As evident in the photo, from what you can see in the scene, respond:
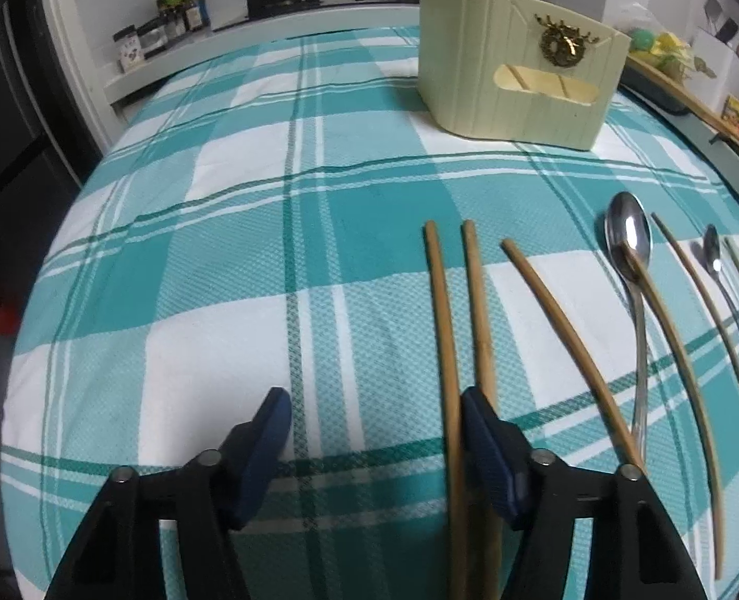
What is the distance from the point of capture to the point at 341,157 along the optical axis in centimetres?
20.2

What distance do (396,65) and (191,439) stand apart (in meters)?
0.42

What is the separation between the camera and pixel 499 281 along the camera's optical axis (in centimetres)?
14.4

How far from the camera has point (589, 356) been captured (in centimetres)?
11.8

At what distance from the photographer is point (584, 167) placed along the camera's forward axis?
201 millimetres

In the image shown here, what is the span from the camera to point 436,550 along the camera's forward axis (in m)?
0.09

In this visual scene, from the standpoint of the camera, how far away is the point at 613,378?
0.11 meters

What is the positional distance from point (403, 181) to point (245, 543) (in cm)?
20.0

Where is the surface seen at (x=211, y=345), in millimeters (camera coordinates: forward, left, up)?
(132, 71, -20)

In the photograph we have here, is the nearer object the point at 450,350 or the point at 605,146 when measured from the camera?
the point at 450,350

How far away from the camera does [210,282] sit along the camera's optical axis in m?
0.15

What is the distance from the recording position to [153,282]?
0.15 m

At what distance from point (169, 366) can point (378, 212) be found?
0.13 metres

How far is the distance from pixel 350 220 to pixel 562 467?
14.8 centimetres

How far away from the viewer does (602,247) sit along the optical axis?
0.511 ft

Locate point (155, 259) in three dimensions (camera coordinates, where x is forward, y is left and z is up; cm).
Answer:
(16.4, 13.0, 2.6)

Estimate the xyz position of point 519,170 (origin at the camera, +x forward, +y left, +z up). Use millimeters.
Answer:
(193, -103, 91)

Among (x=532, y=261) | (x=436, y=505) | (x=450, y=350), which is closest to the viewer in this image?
(x=436, y=505)

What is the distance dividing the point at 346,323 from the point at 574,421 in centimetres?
10.7

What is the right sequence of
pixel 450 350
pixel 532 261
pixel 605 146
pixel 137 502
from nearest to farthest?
pixel 137 502 → pixel 450 350 → pixel 532 261 → pixel 605 146

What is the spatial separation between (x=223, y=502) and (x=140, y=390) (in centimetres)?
9.5

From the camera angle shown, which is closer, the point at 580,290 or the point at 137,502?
the point at 137,502

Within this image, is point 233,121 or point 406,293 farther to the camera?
point 233,121
